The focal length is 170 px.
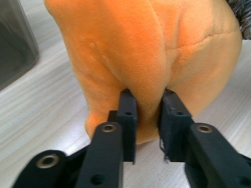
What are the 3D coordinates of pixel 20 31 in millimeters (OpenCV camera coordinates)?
(-95, -57, 157)

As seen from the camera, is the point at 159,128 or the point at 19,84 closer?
the point at 159,128

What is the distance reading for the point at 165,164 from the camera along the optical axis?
0.457 ft

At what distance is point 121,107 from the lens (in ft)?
0.264

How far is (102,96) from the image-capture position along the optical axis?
0.102 m

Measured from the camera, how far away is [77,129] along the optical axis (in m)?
0.155

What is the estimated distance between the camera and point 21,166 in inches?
5.44

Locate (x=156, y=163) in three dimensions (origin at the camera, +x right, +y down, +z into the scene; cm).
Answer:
(2.6, 5.8, 14.0)

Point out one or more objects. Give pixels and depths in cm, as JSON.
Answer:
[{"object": "orange plush", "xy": [143, 51], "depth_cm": 8.9}]

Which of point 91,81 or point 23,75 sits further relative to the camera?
point 23,75

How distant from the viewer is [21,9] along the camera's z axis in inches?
5.95

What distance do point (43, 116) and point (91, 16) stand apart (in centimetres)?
11.2

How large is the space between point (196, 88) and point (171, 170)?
0.074 metres

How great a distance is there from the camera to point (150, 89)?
8.4cm

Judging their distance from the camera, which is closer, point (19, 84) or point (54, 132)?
point (54, 132)

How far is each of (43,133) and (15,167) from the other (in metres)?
0.032

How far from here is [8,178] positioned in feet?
0.440
